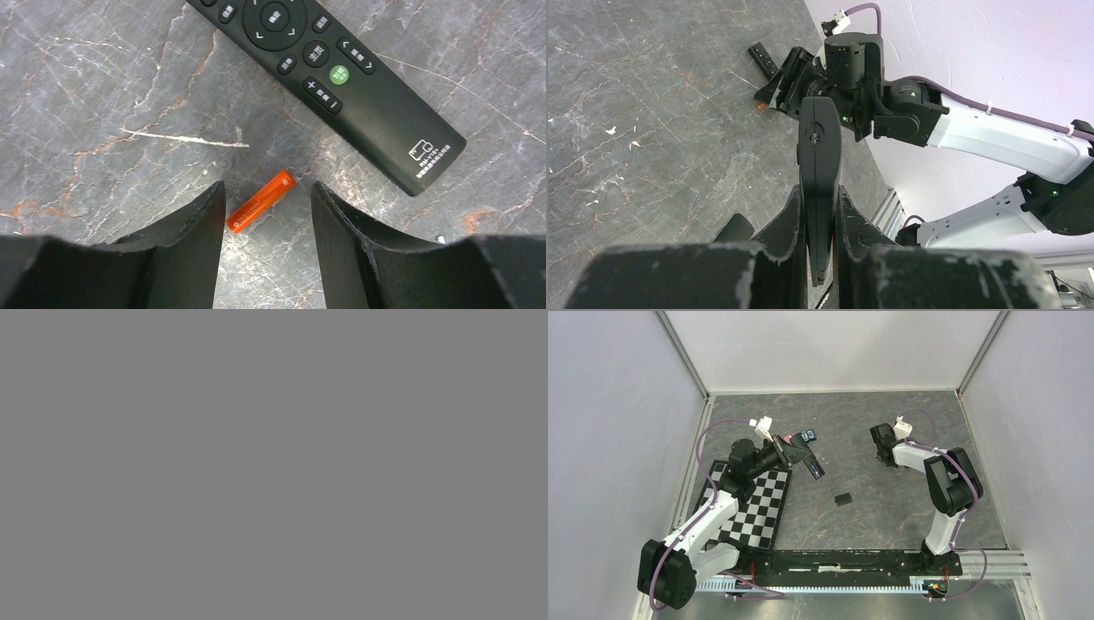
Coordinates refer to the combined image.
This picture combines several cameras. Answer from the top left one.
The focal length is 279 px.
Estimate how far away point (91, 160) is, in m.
0.152
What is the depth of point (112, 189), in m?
0.154
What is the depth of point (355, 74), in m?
0.131
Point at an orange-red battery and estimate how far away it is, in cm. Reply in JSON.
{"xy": [261, 202], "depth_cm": 14.9}
